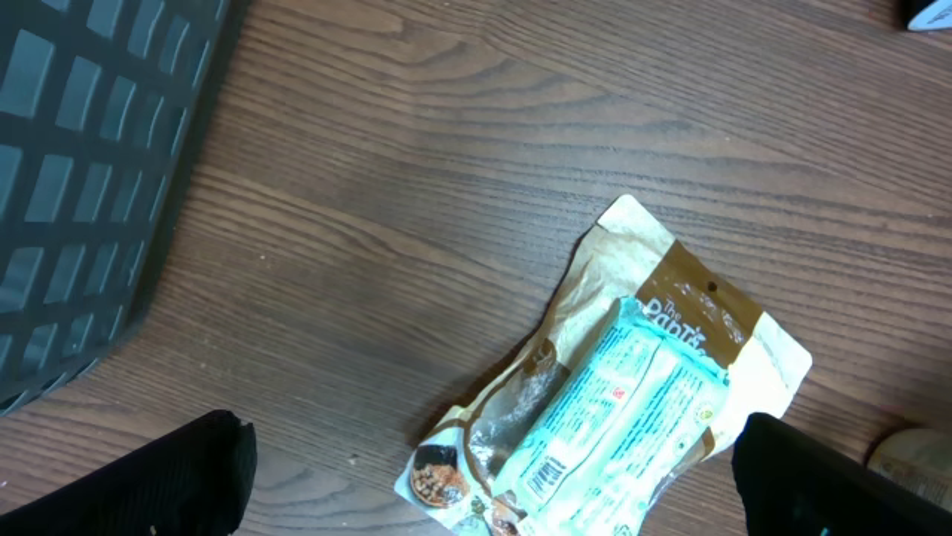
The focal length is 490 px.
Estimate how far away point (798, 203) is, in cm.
30.0
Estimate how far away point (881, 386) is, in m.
0.308
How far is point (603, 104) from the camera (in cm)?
29.5
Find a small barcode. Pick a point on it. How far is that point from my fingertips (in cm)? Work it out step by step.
Where the fingertips would meet: at (472, 440), depth: about 9.5 cm
Small barcode: at (546, 477), depth: about 25.6 cm
Forward = object depth - fingertip depth = 25.6 - 9.5 = 16.1 cm
Right of the fingertips: about 3.7 cm
Down from the fingertips: about 7.7 cm
Distance = sqrt(forward^2 + right^2 + down^2) = sqrt(16.1^2 + 3.7^2 + 7.7^2) = 18.2 cm
